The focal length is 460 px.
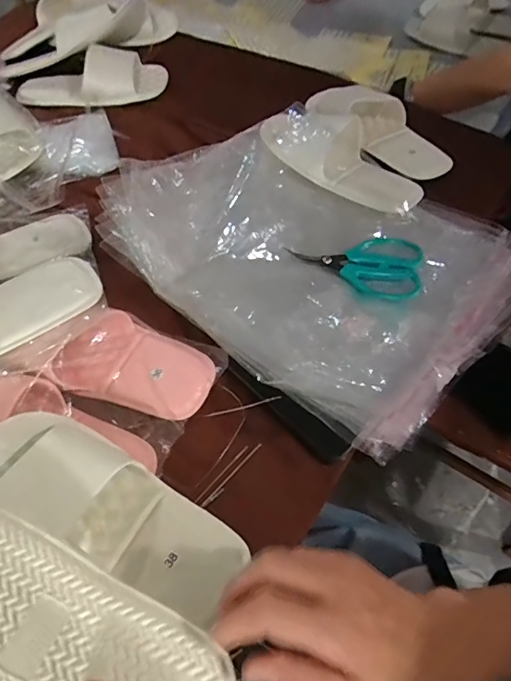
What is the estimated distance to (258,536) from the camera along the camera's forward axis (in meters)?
0.357

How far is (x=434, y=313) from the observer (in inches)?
18.30

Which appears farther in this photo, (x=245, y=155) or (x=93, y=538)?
(x=245, y=155)

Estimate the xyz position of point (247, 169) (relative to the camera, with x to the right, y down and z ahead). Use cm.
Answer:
(-0.9, -20.5, 54.9)

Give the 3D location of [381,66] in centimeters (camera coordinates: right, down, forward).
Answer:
(28.6, -62.2, 104.2)

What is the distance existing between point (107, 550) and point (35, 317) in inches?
8.98

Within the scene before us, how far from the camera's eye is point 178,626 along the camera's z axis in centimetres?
26.7

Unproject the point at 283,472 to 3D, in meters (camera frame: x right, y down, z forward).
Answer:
(0.024, 0.115, 0.399)

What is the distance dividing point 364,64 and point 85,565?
1112mm

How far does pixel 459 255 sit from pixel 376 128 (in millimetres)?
274

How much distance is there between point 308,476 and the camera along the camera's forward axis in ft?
1.302

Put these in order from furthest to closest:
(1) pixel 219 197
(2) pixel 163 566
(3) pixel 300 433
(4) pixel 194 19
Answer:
(4) pixel 194 19, (1) pixel 219 197, (3) pixel 300 433, (2) pixel 163 566

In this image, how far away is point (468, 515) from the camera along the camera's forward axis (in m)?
1.121

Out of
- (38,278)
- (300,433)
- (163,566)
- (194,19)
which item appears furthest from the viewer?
(194,19)

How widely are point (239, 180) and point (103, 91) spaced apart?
0.337 m

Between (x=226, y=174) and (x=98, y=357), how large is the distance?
0.257m

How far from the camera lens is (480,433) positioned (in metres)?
0.776

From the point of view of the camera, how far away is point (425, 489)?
45.49 inches

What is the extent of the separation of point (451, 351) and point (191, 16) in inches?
43.32

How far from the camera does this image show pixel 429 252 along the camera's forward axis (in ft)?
1.673

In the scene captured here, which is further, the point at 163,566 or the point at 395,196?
the point at 395,196

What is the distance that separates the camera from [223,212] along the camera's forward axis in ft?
1.699

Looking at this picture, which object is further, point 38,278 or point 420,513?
point 420,513
